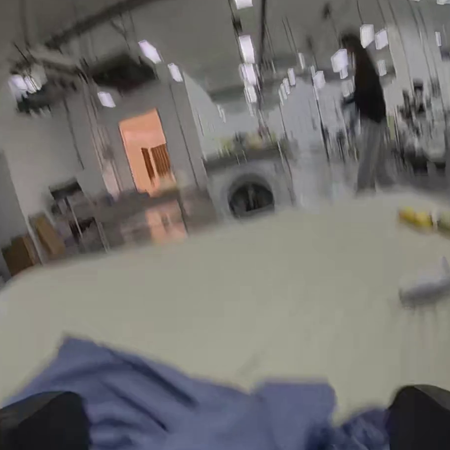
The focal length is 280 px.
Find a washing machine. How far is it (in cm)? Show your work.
Position in the image: (251, 183)
Edge pixels: (208, 191), (291, 176)
Size in pixels = √((291 - 208)² + (191 - 176)²) = 84 px
Real size ≈ 63.7 cm
Depth = focal length × real size / size in pixels = 280 × 63.7 / 84 = 212.3 cm
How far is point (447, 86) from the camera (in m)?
4.802
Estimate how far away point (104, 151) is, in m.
6.235
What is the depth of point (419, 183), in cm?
361.3
